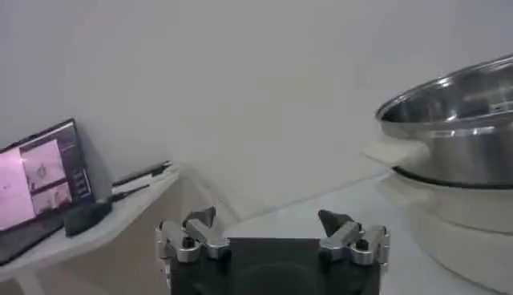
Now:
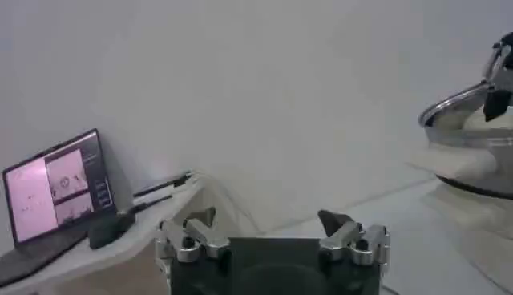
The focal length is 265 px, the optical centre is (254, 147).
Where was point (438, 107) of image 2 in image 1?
[394, 101]
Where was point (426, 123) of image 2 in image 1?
[383, 117]
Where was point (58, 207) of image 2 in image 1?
[36, 197]
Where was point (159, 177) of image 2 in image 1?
[137, 166]
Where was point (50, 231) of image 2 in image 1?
[27, 221]
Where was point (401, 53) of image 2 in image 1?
[371, 47]
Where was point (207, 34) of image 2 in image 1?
[183, 24]
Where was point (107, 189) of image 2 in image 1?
[84, 179]
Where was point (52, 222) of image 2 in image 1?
[29, 212]
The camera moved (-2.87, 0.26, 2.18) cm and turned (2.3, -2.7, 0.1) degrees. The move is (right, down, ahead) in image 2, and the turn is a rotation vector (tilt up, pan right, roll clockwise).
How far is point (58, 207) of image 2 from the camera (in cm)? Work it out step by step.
Match in image 1: (36, 197)
Lens distortion: small
With the camera's turn undone = (36, 197) rotated by (-2.3, 2.7, -0.1) degrees = (55, 206)
Parallax in x = 55 - 58 = -3 px, too small to triangulate
Estimated depth ~ 77.5 cm
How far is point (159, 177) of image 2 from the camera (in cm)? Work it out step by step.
Match in image 1: (137, 166)
Lens distortion: small
With the camera's turn undone = (137, 166) rotated by (-2.3, 2.7, -0.1) degrees = (151, 176)
Parallax in x = 151 - 159 = -8 px, too small to triangulate
Estimated depth ~ 77.6 cm
